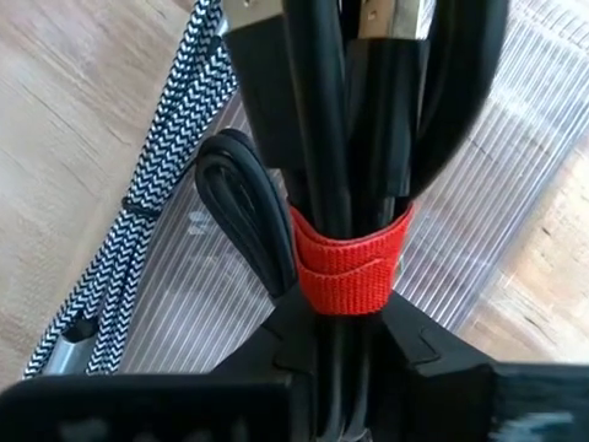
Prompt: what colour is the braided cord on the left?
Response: black and white

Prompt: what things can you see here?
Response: bundled cables, a strap, a braided cord, a clear ribbed plastic piece, a wooden surface and the gripper

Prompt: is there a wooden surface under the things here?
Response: yes, there is

Prompt: how far away is the red strap at x=345, y=265 from the camera in this shot
A rough figure will do. Write numbers in words.
Response: seven centimetres

Prompt: Is point x=428, y=305 set back farther from the camera than point x=282, y=165?
Response: yes

Prompt: Determine the distance from point x=161, y=303 to the red strap at x=345, y=265. A rough figure will do. Write numbers in words.
Response: nine centimetres

Prompt: Report the depth value at point x=145, y=103. A rough figure will do. Write numbers in words.
Response: thirteen centimetres

